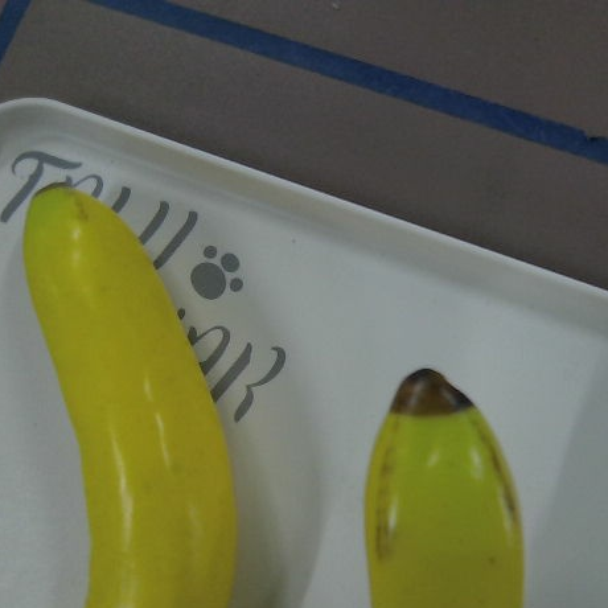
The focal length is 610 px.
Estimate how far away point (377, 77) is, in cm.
23.3
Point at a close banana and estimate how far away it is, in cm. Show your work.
Position in the image: (156, 472)
Edges: (71, 418), (211, 398)
Apparent size = √((211 − 71)² + (418 − 398)²) = 141 px
Actual size ≈ 4.3 cm
Depth = focal length × actual size ÷ apparent size = 610 × 4.3 ÷ 141 = 18.6 cm
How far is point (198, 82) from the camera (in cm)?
23.8
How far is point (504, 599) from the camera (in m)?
0.134
